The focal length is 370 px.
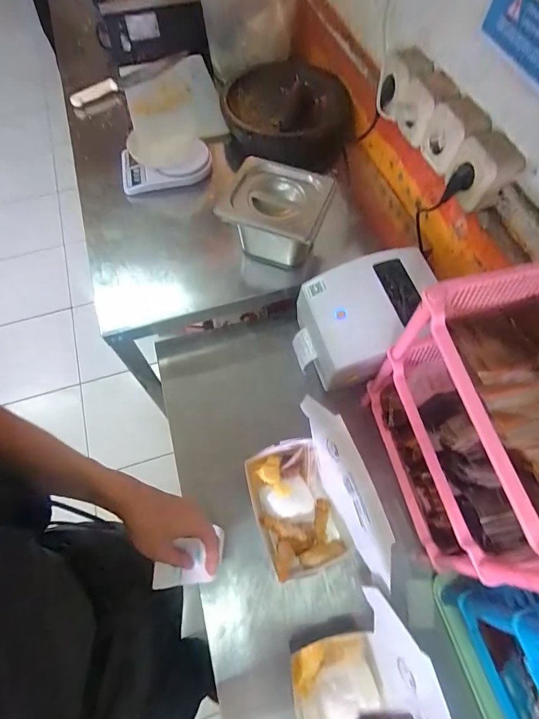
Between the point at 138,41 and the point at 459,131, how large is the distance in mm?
1036

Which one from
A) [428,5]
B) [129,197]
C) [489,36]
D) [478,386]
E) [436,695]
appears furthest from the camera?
[129,197]

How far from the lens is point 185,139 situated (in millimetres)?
862

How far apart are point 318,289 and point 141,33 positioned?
989 mm

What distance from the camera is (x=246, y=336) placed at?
760 mm

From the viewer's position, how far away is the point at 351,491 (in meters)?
0.53

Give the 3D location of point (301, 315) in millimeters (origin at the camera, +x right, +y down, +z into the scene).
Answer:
(59, -81, 691)

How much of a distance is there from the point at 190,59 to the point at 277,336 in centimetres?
77.5

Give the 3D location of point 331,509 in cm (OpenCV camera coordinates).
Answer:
(10.0, 24.7, 59.4)

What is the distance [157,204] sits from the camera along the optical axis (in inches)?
33.33

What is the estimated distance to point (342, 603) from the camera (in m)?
0.56

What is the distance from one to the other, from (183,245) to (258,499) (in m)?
0.54

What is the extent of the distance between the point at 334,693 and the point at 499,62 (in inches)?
35.33

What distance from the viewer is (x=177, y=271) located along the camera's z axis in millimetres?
741

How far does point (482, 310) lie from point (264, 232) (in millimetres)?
378

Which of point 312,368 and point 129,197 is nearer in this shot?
point 312,368

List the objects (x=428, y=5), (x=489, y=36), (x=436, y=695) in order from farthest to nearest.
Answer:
1. (x=428, y=5)
2. (x=489, y=36)
3. (x=436, y=695)

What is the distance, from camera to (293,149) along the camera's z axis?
3.092ft

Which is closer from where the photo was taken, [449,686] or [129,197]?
[449,686]

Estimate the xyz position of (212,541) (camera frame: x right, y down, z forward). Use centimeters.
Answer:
(-7.3, 23.4, 46.0)

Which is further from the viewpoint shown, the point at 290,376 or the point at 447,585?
the point at 290,376

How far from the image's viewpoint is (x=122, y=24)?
41.77 inches

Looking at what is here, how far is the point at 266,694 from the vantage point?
51.2cm
